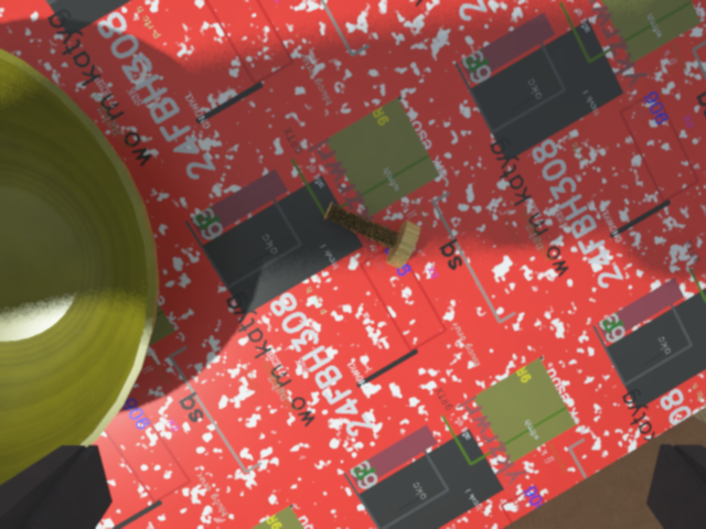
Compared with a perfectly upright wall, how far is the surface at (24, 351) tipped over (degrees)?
79 deg
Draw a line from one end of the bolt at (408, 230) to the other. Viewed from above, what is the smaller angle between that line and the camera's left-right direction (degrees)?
24 deg
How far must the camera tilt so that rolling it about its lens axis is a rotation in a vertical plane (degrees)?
83 deg
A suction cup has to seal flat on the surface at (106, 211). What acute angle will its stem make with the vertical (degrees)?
37 deg
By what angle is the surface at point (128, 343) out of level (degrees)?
54 deg
